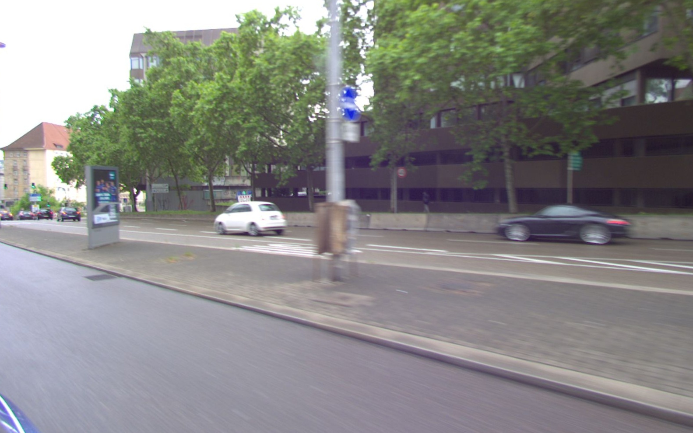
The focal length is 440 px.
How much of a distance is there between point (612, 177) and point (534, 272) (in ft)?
61.6

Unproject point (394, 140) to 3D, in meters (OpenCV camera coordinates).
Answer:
(2.95, -4.56, 26.63)

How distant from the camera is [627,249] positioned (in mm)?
12386

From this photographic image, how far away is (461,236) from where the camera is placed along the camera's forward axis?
18.0 metres

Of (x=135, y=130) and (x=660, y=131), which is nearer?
(x=660, y=131)

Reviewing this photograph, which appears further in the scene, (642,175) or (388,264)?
(642,175)

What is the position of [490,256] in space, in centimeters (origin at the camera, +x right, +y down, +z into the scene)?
(368, 98, 1106)

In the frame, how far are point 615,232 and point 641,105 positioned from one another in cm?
1285

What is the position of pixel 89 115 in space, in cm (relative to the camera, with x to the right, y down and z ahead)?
(-3358, -1291, 5753)

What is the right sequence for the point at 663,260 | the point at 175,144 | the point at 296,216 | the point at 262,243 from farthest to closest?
the point at 175,144 → the point at 296,216 → the point at 262,243 → the point at 663,260

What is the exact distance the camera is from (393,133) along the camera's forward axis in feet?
78.8

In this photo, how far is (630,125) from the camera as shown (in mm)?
22360

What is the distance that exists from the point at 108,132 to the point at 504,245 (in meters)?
51.7

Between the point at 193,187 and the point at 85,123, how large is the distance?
15281mm

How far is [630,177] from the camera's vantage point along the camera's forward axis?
22.5m

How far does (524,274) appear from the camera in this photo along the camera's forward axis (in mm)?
7849

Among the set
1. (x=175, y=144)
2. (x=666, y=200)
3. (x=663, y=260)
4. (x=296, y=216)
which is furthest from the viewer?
(x=175, y=144)

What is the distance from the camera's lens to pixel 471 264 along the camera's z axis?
30.8 feet

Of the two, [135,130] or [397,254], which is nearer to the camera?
[397,254]

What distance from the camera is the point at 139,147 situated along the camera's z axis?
127 feet

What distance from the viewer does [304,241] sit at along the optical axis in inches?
660

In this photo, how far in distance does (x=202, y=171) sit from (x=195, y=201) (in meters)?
15.3

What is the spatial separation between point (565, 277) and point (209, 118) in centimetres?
2512
